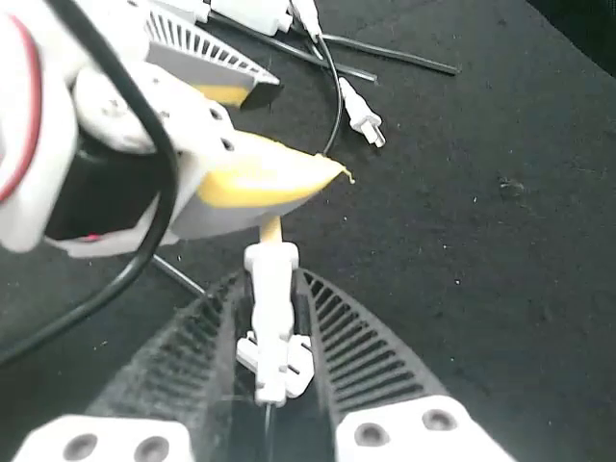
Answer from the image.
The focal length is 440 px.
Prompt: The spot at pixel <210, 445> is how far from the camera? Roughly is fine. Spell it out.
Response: eighty millimetres

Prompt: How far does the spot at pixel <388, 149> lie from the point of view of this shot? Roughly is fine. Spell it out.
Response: two hundred eighty-nine millimetres

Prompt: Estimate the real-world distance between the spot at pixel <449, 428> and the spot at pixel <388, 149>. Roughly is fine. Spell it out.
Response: two hundred thirty-one millimetres

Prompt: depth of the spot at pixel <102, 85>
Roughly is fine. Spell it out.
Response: eighty-one millimetres

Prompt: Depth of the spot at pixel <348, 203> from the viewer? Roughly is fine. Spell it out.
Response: two hundred sixty-four millimetres

